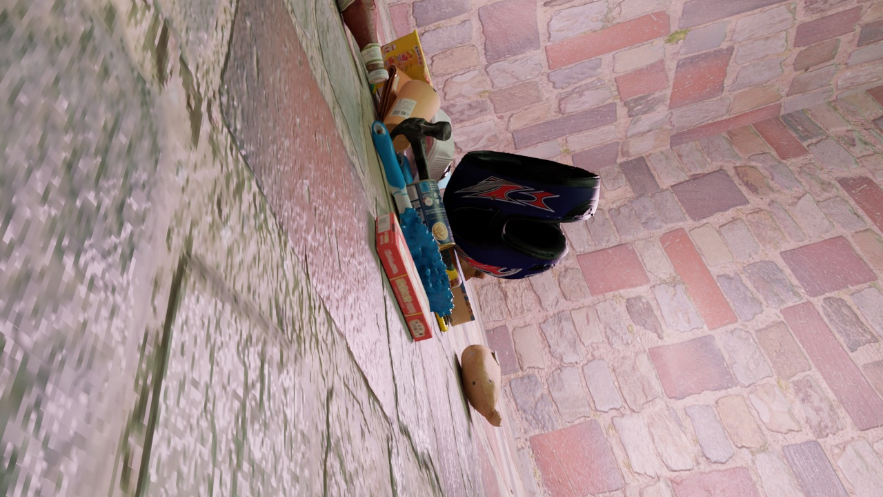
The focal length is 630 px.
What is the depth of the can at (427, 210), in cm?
101.6
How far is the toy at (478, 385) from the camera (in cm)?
126.8
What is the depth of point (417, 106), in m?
1.068
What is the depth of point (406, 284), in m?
0.775
